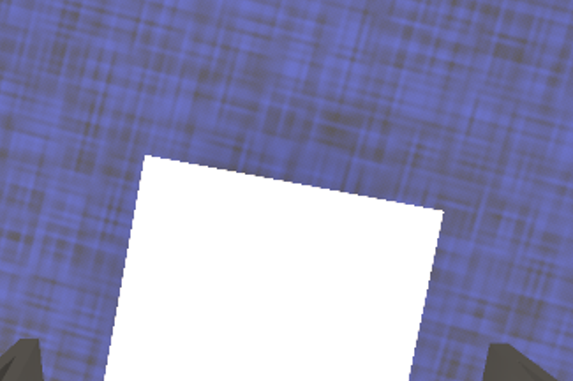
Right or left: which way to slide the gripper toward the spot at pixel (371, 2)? right
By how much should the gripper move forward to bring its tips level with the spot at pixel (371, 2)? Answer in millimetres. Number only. 79
